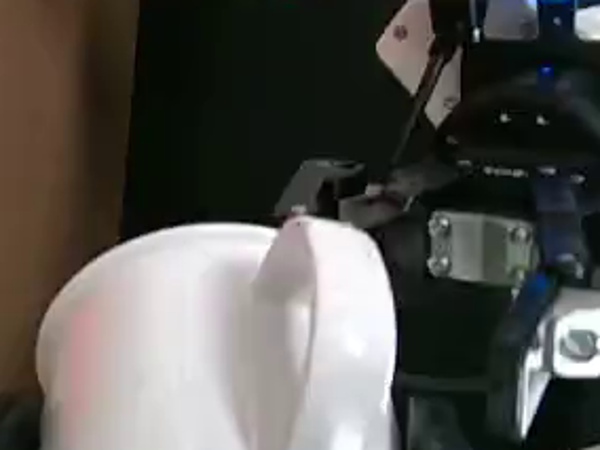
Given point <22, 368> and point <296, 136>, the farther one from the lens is point <296, 136>.
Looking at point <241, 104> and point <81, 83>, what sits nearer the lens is point <81, 83>.
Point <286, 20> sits 1.3 meters from the camera.
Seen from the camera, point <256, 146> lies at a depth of 1.3 meters.
